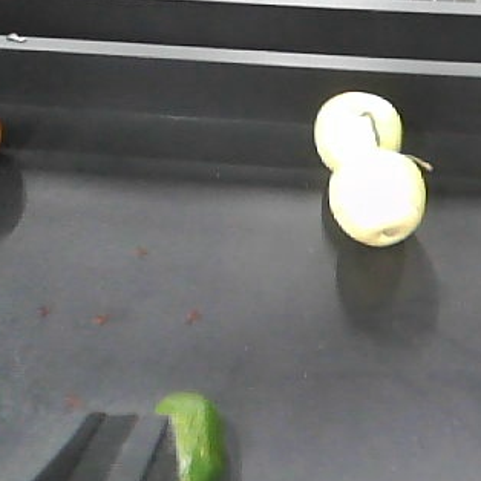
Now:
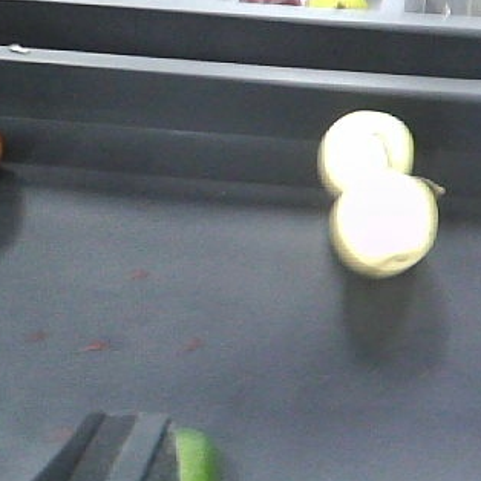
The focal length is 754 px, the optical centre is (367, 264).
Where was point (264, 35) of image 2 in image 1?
[255, 22]
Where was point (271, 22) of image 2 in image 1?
[262, 8]
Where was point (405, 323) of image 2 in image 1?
[397, 294]
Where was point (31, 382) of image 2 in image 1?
[37, 354]
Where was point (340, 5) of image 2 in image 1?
out of view
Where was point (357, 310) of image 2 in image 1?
[351, 282]
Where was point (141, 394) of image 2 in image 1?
[144, 363]
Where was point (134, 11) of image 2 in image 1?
[127, 0]
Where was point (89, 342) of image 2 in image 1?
[92, 316]
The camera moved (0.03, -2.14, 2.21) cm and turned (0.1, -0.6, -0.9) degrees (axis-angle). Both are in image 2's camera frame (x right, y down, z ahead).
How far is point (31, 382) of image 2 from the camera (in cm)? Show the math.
Match in image 1: (37, 354)
Lens distortion: small
Corrected for the turn = (37, 354) rotated by (-0.1, 0.6, 0.9) degrees = (45, 350)
Parallax in y = 350 - 382 = -32 px
Pixels from centre = 350 - 264 = 86 px
Depth = (focal length * move down - pixels from centre * move ahead) / parallax = (754 * (-2.14) - 86 * 2.21) / (-32) = (-1613.56 - 190.06) / (-32) = -1803.62 / (-32) = 56.4 cm
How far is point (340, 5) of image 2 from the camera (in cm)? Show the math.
Match in image 1: out of view, so can't triangulate
Depth by eye: about 82.4 cm
